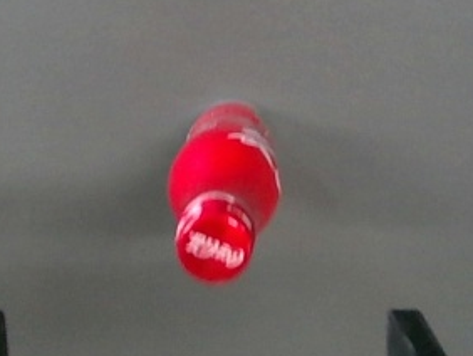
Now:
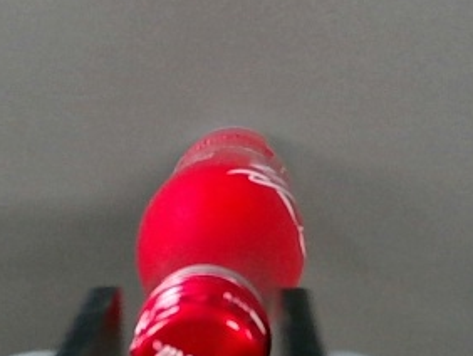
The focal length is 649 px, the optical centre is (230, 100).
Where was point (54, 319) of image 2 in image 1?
[98, 252]
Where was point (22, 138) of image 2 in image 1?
[68, 116]
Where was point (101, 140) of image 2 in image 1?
[128, 115]
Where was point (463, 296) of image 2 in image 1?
[407, 224]
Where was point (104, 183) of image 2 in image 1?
[132, 148]
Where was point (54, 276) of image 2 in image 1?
[97, 219]
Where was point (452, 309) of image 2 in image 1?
[398, 234]
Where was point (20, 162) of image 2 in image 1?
[68, 134]
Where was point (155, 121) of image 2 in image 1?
[169, 100]
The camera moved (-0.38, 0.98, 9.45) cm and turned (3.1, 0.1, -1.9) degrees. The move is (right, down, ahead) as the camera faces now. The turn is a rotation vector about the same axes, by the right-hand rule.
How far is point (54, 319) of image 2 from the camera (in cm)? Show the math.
In image 1: (98, 252)
Lens distortion: small
Corrected for the turn = (98, 252) rotated by (-3.1, -0.1, 1.9) degrees = (89, 285)
Disparity in x = 89 - 54 = 35 px
Pixels from centre = 89 - 230 = -141 px
Depth = (focal length × move right - pixels from centre × move ahead) / disparity = (649 × (-0.38) - (-141) × 9.45) / 35 = (-246.62 - (-1332.45)) / 35 = 1085.83 / 35 = 31.0 cm
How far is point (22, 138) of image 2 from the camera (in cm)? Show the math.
In image 1: (68, 116)
Lens distortion: small
Corrected for the turn = (68, 116) rotated by (-3.1, -0.1, 1.9) degrees = (65, 146)
Disparity in x = 65 - 22 = 43 px
Pixels from centre = 65 - 230 = -165 px
Depth = (focal length × move right - pixels from centre × move ahead) / disparity = (649 × (-0.38) - (-165) × 9.45) / 43 = (-246.62 - (-1559.25)) / 43 = 1312.63 / 43 = 30.5 cm
